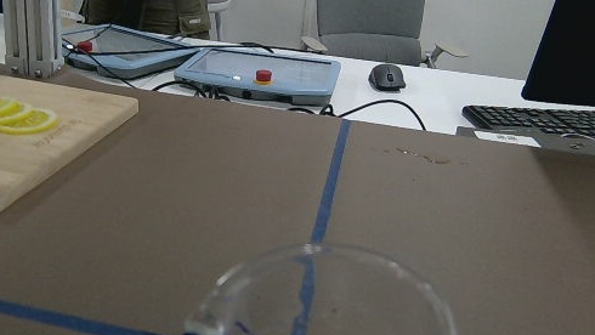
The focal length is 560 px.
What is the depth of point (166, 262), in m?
0.38
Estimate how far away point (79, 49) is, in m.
1.08
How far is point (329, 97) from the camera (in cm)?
100.7
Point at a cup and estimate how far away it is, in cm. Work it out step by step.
Pixel: (306, 319)
Edges: (187, 321), (452, 321)
Size in pixels = 452 - 187 = 265 px
Physical size ≈ 16.0 cm
Distance from the camera = focal length · physical size / size in pixels = 560 · 16.0 / 265 = 33.8 cm
